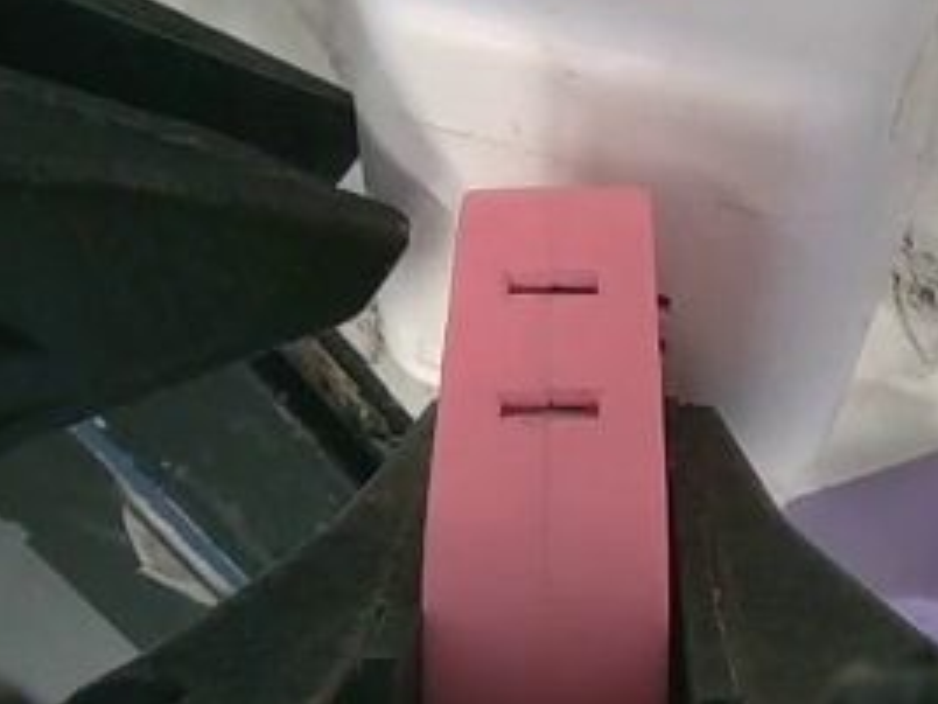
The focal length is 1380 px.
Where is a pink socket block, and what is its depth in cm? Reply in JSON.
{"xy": [547, 485], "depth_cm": 9.9}
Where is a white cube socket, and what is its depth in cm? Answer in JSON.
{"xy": [680, 1], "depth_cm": 13.1}
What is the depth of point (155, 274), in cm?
13.0
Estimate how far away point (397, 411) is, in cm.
27.7
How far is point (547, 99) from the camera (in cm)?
13.2
